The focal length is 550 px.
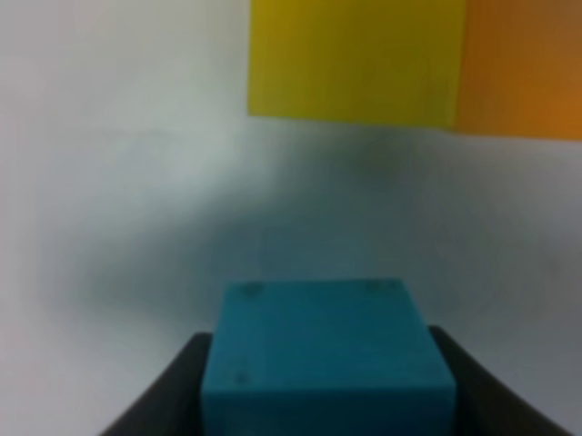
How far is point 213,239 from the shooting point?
0.151 metres

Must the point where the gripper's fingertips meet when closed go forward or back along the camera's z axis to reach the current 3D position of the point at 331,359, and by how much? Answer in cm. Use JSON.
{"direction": "back", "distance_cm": 2.4}

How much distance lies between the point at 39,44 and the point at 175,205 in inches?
2.07

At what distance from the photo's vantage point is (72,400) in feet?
0.296

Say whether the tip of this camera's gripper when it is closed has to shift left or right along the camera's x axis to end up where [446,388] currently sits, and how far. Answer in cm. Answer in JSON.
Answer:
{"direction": "right", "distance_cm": 2.2}

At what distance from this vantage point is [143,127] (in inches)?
5.70

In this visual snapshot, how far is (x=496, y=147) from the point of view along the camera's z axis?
146 millimetres

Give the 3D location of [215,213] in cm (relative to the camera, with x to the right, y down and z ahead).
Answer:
(-2.1, -0.2, 14.9)

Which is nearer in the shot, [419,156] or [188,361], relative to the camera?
[188,361]

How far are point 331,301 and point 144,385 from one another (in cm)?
7.3

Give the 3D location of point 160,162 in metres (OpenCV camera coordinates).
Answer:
(-0.035, -0.015, 0.146)

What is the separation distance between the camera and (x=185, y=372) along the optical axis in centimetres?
10.2

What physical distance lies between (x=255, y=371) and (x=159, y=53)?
0.088 meters

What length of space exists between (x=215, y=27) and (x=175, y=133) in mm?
28

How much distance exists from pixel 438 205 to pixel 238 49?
0.218 feet

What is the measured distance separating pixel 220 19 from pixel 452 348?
9.5 centimetres

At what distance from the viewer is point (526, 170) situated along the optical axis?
5.79 inches

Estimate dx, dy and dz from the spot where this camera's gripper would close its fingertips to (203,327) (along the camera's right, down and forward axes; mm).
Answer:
(-28, 1, 36)

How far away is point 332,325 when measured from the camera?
10.6cm

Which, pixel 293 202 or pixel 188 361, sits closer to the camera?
pixel 188 361

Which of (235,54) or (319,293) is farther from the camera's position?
(235,54)

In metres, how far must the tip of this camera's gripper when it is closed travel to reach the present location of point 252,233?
0.042

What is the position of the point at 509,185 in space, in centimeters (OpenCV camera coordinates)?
(5.7, -0.9, 14.8)

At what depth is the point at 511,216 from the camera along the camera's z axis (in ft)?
0.490

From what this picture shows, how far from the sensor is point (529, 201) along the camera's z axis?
14.9 centimetres
